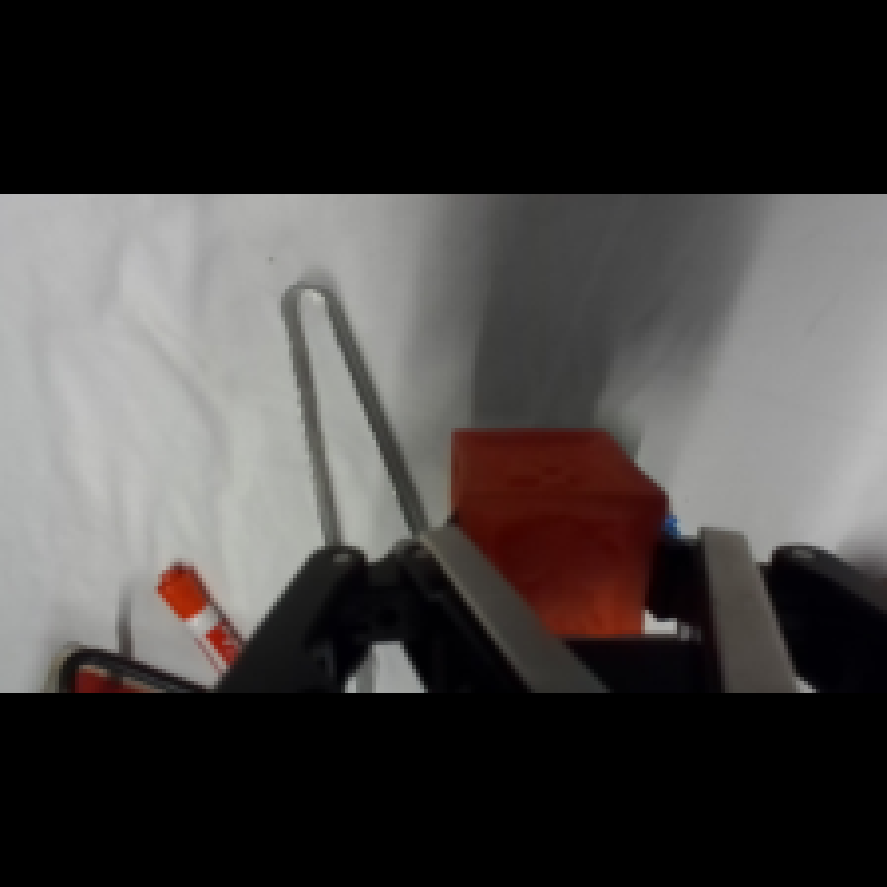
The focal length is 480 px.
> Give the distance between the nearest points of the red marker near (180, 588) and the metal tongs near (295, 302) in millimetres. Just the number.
80
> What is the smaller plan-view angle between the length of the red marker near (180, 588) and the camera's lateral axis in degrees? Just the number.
63
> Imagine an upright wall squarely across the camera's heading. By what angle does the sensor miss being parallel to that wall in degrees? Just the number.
73
